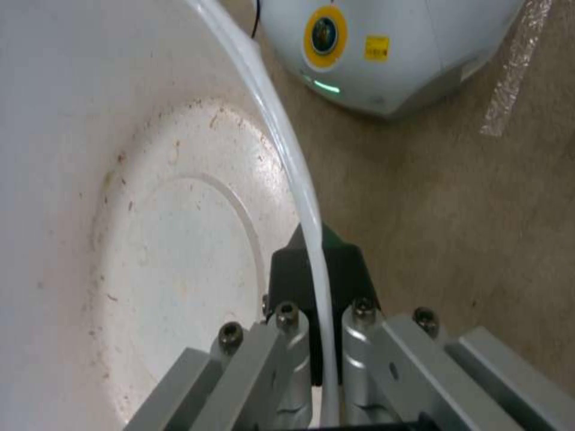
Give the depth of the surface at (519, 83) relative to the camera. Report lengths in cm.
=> The distance from the camera to the surface at (519, 83) is 63.4 cm.
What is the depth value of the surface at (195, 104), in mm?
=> In this image, the depth of the surface at (195, 104) is roughly 186 mm.
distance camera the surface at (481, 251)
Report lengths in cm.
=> Looking through the camera, the surface at (481, 251) is about 68.2 cm away.
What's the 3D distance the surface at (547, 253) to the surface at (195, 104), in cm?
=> As the crow flies, the surface at (547, 253) to the surface at (195, 104) is 77.8 cm.
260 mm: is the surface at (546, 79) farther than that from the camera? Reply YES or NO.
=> YES
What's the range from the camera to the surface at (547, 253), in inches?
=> The surface at (547, 253) lies at roughly 25.1 in from the camera.
